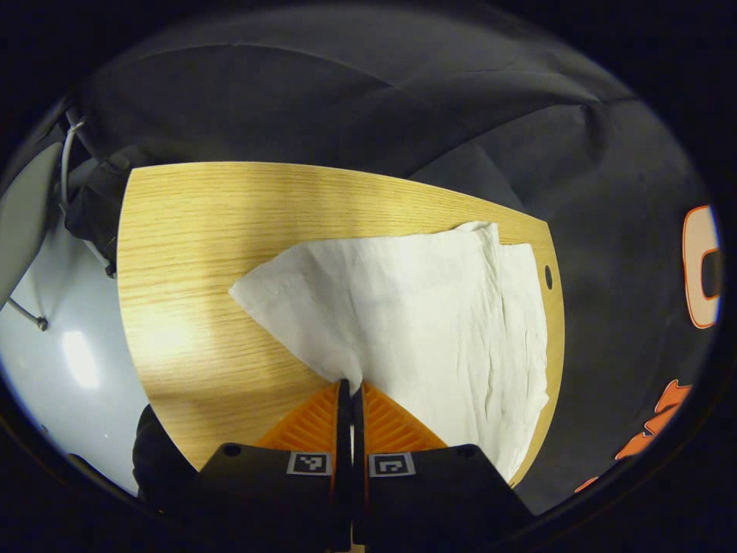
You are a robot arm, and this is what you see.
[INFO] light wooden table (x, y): (198, 230)
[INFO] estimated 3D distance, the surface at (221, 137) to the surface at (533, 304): 78 centimeters
